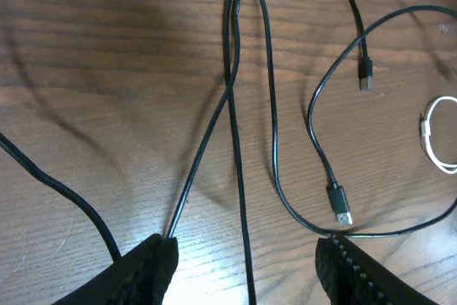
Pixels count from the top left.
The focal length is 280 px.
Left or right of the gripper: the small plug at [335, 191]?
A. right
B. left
A. right
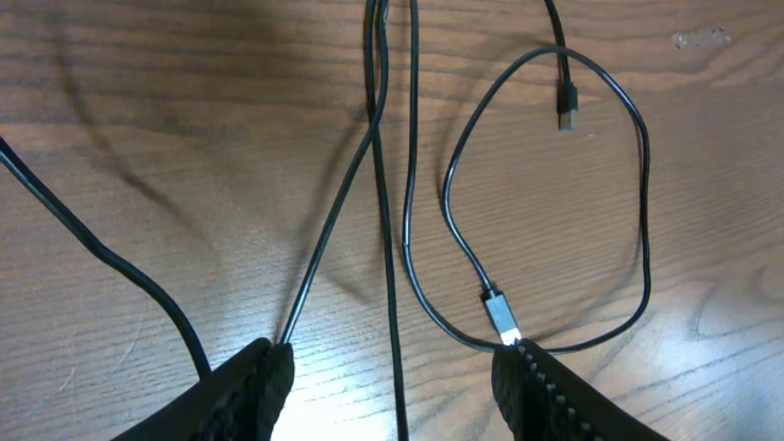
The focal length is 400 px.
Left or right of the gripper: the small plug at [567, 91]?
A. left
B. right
B. right
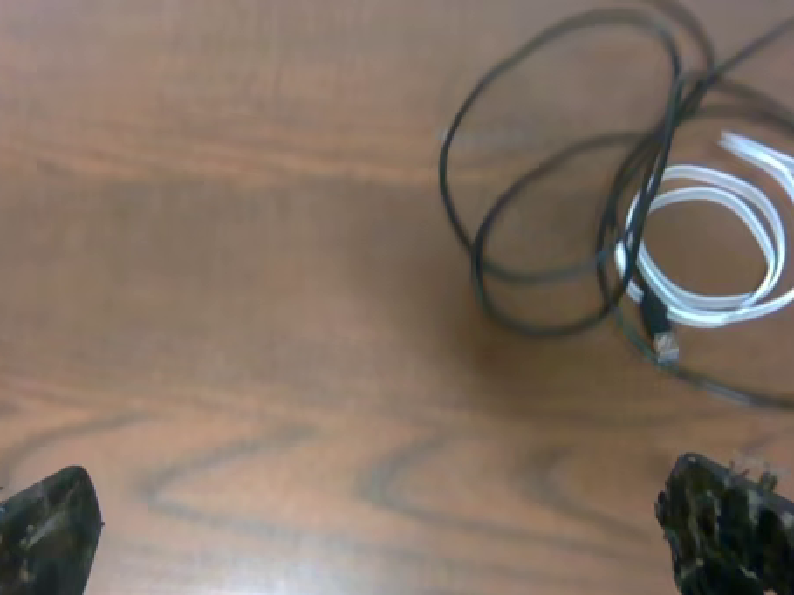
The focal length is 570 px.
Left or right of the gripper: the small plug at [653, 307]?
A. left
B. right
B. right
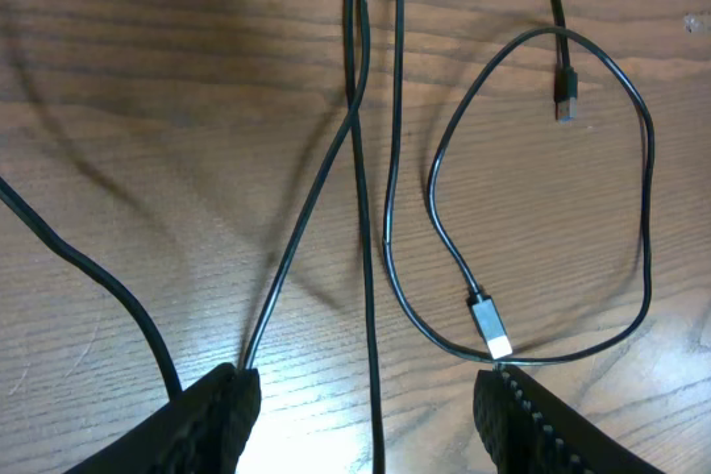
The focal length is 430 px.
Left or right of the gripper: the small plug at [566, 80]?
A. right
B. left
A. right
